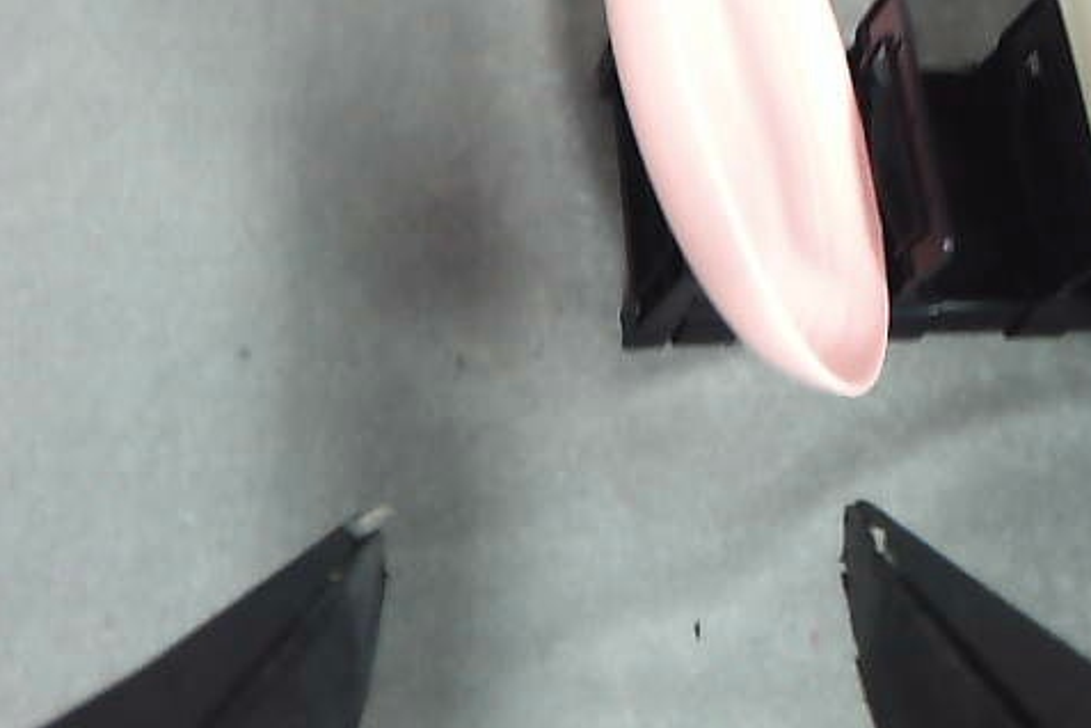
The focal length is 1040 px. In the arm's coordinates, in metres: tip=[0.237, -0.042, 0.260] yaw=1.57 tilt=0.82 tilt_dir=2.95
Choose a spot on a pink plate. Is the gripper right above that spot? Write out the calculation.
Pink plate: at (723, 30)
Spot straight below the gripper: (471, 697)
Offset right in the image ≈ 0.067 m
Offset up in the image ≈ 0.204 m
Image right, in the arm's axes = (cos(yaw), sin(yaw)) = (cos(1.57), sin(1.57)) = (0.001, 1.000)
Image up, in the arm's axes = (-sin(yaw), cos(yaw)) = (-1.000, 0.001)
Move = offset right * image right + offset up * image up = 0.067 * (0.001, 1.000) + 0.204 * (-1.000, 0.001) = (-0.204, 0.067) m
New position = tip + move = (0.237, -0.042) + (-0.204, 0.067) = (0.033, 0.025) m
Length of the move = sqrt((-0.204)^2 + 0.067^2) = 0.215 m
Lined up (within 0.02 m)? 0.215 >= 0.02, so no
